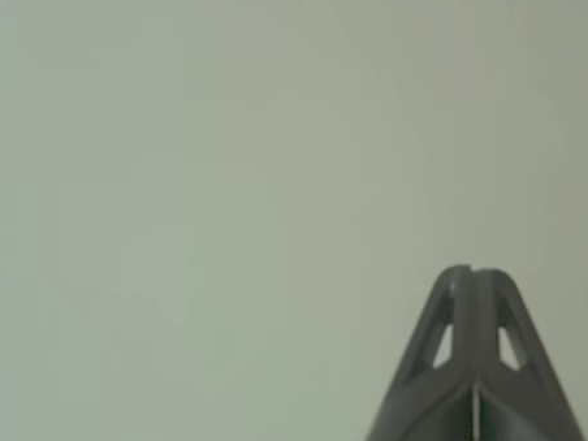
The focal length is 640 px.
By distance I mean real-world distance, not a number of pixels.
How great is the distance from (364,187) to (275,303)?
7.23 inches

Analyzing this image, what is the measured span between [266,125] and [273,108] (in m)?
0.020

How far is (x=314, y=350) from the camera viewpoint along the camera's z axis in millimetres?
807

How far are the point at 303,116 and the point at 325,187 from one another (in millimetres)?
81

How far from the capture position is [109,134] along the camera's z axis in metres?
0.696

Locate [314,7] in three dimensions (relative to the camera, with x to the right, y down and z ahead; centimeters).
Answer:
(2.3, -20.6, 64.9)

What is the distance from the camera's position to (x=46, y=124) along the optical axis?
0.684 meters

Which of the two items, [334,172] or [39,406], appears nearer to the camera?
[334,172]

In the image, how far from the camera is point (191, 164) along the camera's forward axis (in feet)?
2.396

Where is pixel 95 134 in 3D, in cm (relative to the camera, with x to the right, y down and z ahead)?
(-18.6, -8.2, 69.2)

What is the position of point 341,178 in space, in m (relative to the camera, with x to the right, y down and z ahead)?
(0.054, -0.047, 0.717)

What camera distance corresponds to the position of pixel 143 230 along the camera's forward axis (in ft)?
2.444

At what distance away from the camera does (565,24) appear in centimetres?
61.3

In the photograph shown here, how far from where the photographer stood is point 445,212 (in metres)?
0.715

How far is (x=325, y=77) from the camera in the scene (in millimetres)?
674

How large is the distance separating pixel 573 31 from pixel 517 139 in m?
0.123

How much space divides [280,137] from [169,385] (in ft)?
1.106

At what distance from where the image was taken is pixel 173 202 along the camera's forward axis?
740mm

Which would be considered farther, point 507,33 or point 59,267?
point 59,267

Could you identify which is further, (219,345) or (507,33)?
(219,345)
